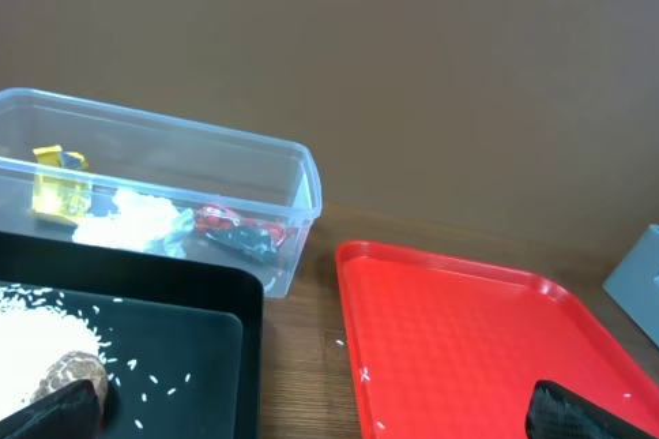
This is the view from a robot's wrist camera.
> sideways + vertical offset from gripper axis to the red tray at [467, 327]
right 5.9 inches / down 7.7 inches
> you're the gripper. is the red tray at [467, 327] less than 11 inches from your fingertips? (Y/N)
N
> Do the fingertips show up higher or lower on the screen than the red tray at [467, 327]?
lower
